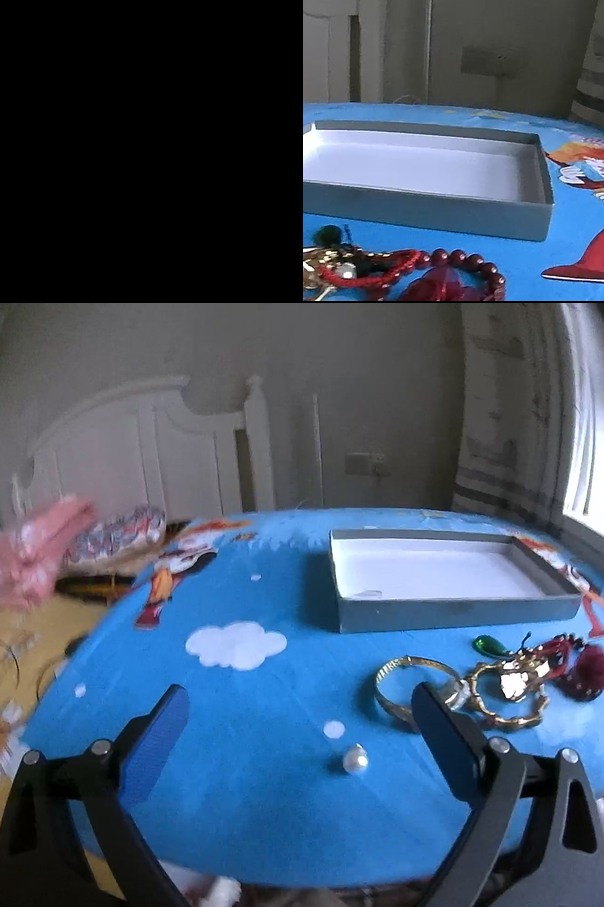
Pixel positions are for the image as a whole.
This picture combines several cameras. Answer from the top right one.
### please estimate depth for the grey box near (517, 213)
about 23.2cm

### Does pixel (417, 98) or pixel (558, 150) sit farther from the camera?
pixel (417, 98)

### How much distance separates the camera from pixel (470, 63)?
about 107.3cm

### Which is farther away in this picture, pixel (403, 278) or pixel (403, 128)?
pixel (403, 128)

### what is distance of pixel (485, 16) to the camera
about 101.8cm

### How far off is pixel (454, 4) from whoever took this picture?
about 101.8cm

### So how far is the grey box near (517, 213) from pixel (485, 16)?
about 92.5cm

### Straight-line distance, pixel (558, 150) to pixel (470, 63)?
about 70.2cm

